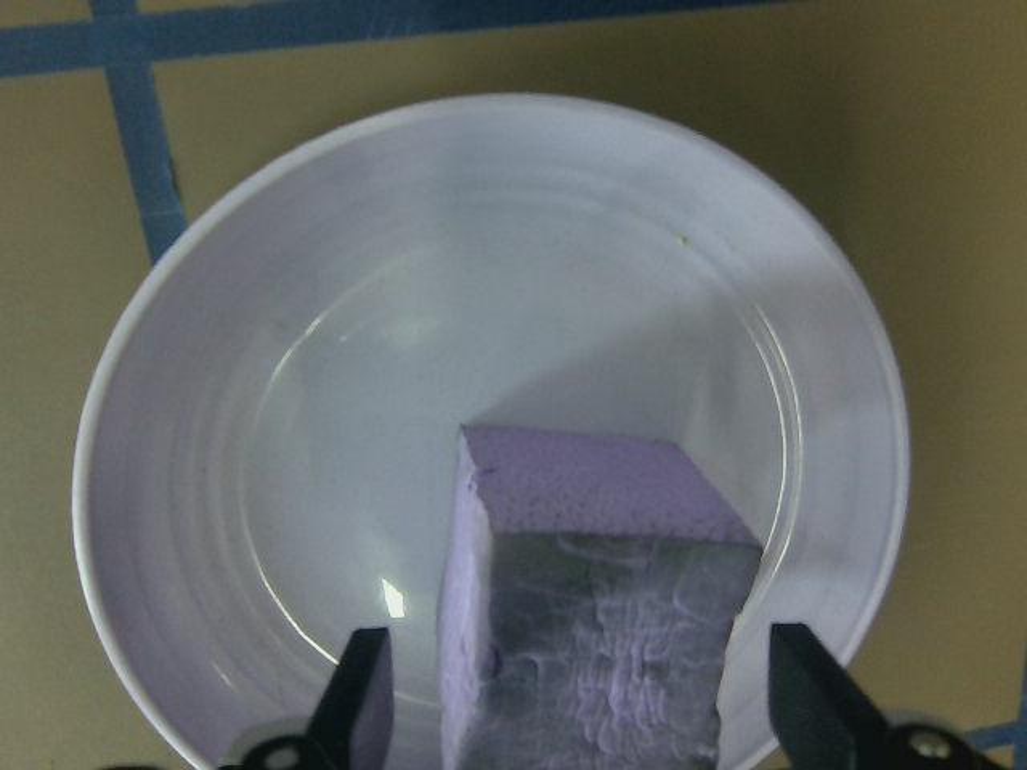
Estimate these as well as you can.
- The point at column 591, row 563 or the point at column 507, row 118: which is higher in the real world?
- The point at column 591, row 563
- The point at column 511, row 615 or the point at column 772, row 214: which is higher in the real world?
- The point at column 511, row 615
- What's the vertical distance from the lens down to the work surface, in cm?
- 18.9 cm
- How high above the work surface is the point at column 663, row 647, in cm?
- 6.2 cm
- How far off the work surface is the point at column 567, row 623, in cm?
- 6.1 cm
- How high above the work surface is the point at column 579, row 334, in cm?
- 0.0 cm
